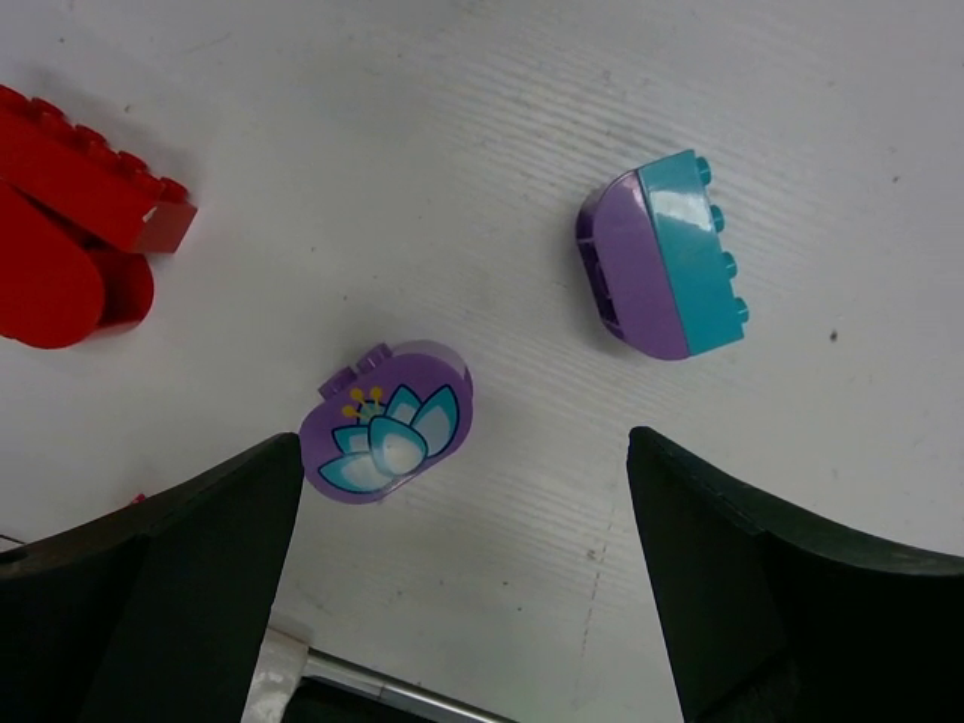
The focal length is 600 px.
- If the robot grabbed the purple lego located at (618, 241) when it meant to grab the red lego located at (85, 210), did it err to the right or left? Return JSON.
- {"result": "right"}
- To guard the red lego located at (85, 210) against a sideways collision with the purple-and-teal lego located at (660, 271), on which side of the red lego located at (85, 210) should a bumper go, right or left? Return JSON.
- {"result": "right"}
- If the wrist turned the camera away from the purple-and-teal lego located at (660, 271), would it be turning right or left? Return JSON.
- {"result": "left"}
